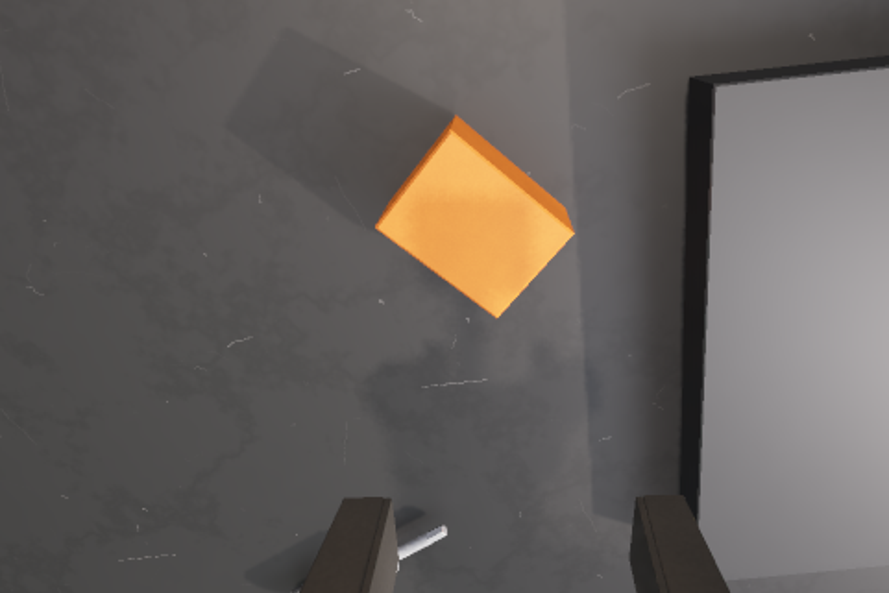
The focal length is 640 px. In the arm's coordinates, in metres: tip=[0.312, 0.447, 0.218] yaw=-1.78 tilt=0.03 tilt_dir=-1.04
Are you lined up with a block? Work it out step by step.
Block: at (475, 218)
Spot straight below the gripper: (503, 234)
Gap right in the picture: about -0.011 m
Gap up in the picture: about 0.007 m
Picture right, in the arm's axes = (cos(yaw), sin(yaw)) = (cos(-1.78), sin(-1.78)) = (-0.208, -0.978)
Picture up, in the arm's axes = (-sin(yaw), cos(yaw)) = (0.978, -0.208)
Move = gap right * picture right + gap up * picture up = -0.011 * (-0.208, -0.978) + 0.007 * (0.978, -0.208) = (0.009, 0.009) m
New position = tip + move = (0.312, 0.447) + (0.009, 0.009) = (0.321, 0.456) m
Length of the move = sqrt(0.009^2 + 0.009^2) = 0.013 m
Lined up (within 0.02 m)? 0.013 < 0.02, so yes
